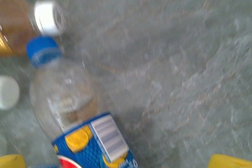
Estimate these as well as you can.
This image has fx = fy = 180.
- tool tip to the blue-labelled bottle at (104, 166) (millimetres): 47
